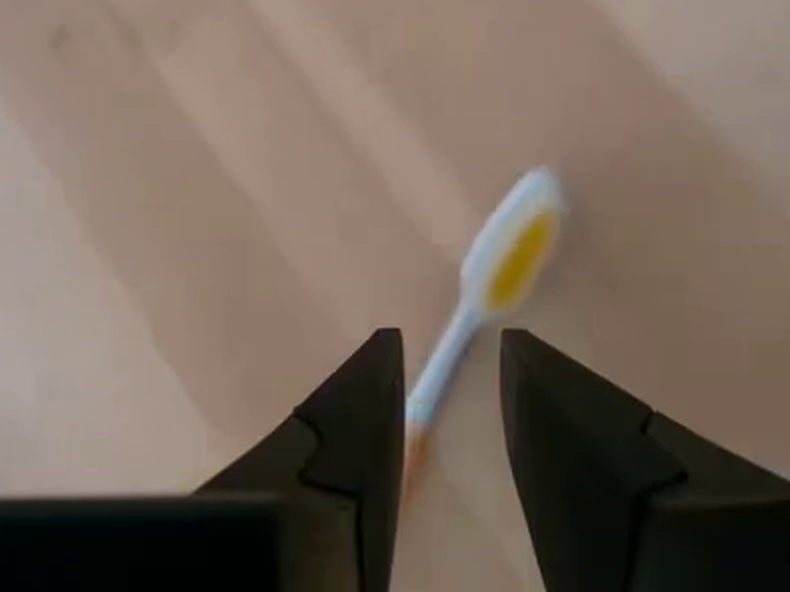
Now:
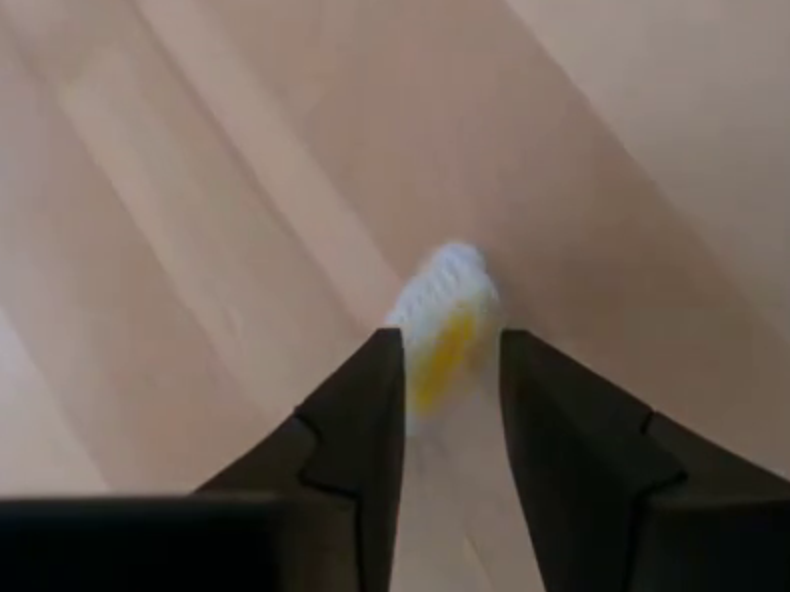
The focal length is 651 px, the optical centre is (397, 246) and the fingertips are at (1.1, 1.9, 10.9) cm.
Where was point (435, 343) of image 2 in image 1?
[515, 258]
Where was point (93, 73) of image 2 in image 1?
[190, 40]
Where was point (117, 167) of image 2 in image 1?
[213, 124]
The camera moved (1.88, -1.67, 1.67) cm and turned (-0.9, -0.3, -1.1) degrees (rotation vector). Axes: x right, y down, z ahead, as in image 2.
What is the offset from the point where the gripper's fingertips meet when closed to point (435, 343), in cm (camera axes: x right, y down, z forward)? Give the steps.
In image 1: (515, 258)
Lens distortion: small
Corrected for the turn = (515, 258) rotated by (0.9, 0.3, 1.1) degrees = (518, 250)
Shift in y = 250 - 343 = -93 px
Pixels from centre = 250 - 246 = 4 px
Depth = (focal length * move down - pixels from centre * move ahead) / shift = (651 * (-1.67) - 4 * 1.67) / (-93) = (-1087.17 - 6.68) / (-93) = -1093.85 / (-93) = 11.8 cm
Right of the camera = (x - centre x) * depth / focal length = (435 - 397) * 11.8 / 651 = 0.7 cm
Down from the camera = (y - centre y) * depth / focal length = (343 - 246) * 11.8 / 651 = 1.8 cm
From the fingertips = (right, down, depth) - fingertips = (0.7, 1.8, 11.8) - (1.1, 1.9, 10.9) = (-0.4, -0.1, 0.9) cm
Would the fingertips close on that exact spot? maybe
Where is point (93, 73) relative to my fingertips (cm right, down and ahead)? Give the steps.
In image 1: (190, 40)
Lens distortion: small
Corrected for the turn = (190, 40) rotated by (0.9, 0.3, 1.1) degrees = (197, 25)
Shift in x = 197 - 93 = 104 px
Pixels from centre = 197 - 397 = -200 px
Depth = (focal length * move right - pixels from centre * move ahead) / shift = (651 * 1.88 - (-200) * 1.67) / 104 = (1223.88 - (-334)) / 104 = 1557.88 / 104 = 15.0 cm
Right of the camera = (x - centre x) * depth / focal length = (93 - 397) * 15.0 / 651 = -7.0 cm
Down from the camera = (y - centre y) * depth / focal length = (73 - 246) * 15.0 / 651 = -4.0 cm
From the fingertips = (right, down, depth) - fingertips = (-7.0, -4.0, 15.0) - (1.1, 1.9, 10.9) = (-8.1, -5.9, 4.1) cm
Would the fingertips close on that exact spot? no
